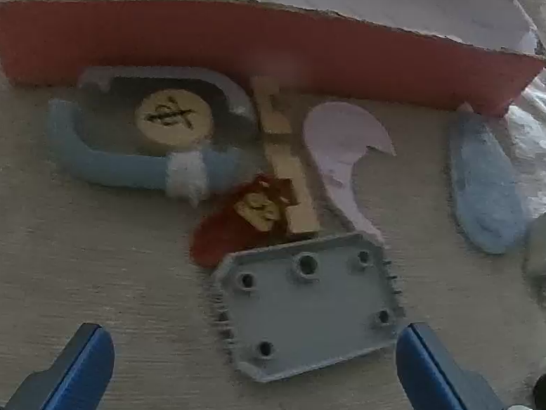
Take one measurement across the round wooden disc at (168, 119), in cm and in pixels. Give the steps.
Actual size ≈ 3.0 cm
Endpoints: (135, 119), (212, 119)
Size in the image = 212 - 135 = 77 px
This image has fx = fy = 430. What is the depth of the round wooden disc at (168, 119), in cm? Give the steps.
Depth = focal length × actual size / size in the image = 430 × 3.0 / 77 = 16.8 cm
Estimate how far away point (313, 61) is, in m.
0.177
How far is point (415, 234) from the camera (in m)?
0.176
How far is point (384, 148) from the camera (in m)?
0.190
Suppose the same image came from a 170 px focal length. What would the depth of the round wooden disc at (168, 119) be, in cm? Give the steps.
Depth = focal length × actual size / size in the image = 170 × 3.0 / 77 = 6.6 cm
